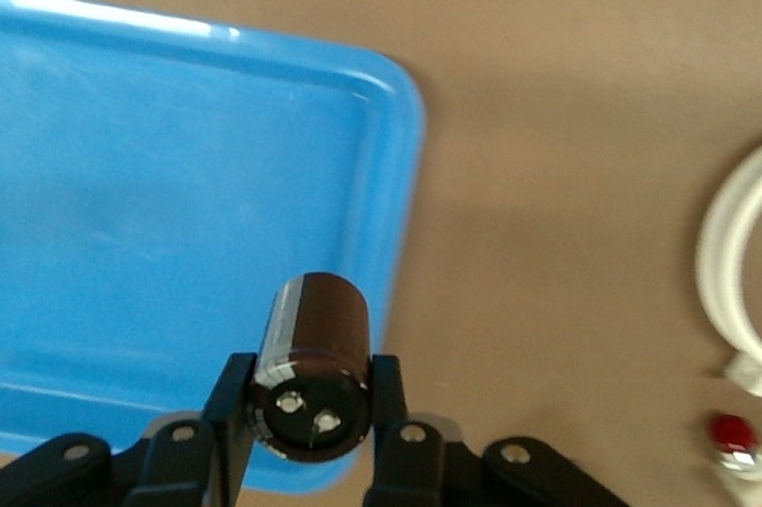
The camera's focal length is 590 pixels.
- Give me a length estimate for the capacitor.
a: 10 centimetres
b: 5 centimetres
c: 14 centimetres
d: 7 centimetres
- b
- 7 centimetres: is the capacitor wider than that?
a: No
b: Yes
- a
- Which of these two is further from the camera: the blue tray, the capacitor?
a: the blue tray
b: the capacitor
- a
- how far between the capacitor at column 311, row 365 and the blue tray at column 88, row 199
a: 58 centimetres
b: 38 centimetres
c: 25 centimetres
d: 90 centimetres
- c
